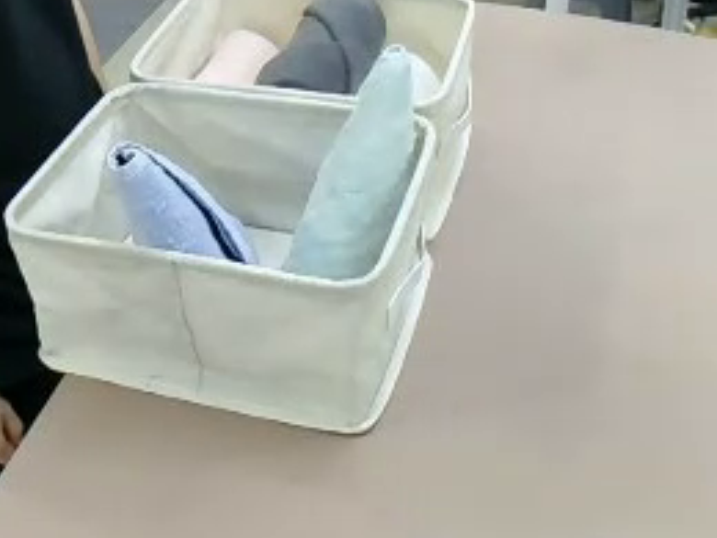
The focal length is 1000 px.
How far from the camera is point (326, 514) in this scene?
664mm

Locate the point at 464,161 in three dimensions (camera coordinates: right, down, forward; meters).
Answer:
(0.104, -0.104, 0.965)

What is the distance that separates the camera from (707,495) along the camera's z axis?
0.680 metres

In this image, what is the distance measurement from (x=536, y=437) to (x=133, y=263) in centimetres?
31.5

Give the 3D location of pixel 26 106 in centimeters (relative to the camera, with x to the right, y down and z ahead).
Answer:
(-29.9, -15.1, 86.7)

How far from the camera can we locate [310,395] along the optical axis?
70.2cm

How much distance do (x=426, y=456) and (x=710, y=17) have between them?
256.5 centimetres

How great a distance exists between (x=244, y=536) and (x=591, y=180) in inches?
20.12

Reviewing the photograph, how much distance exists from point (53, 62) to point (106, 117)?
0.128m

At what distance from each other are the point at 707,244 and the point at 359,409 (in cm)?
39.7

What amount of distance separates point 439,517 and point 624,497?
0.134 metres

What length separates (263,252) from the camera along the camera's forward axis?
86.2 centimetres

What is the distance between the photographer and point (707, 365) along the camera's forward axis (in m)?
0.779

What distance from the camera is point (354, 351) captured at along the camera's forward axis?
0.665 metres

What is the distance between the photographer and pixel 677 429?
727 mm

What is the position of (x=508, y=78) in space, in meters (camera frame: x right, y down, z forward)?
(0.172, -0.213, 1.108)

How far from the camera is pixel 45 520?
65.0cm

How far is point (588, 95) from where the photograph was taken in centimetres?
108.6
